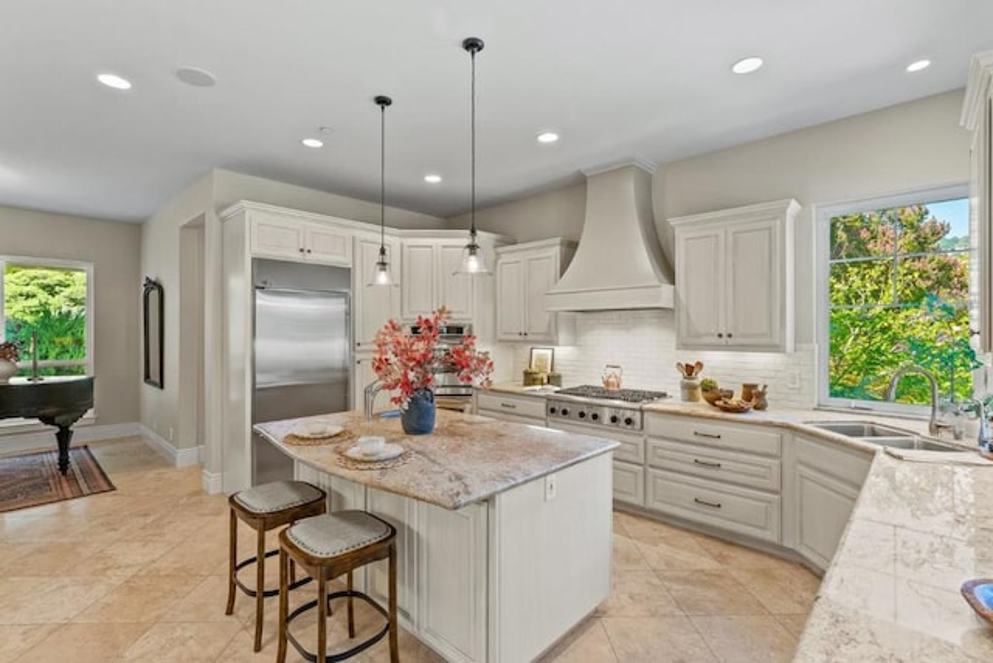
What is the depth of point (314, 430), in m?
2.562
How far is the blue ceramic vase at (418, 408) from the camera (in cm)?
258.2
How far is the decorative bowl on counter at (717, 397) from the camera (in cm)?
356.8
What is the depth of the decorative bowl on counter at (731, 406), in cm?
342.4
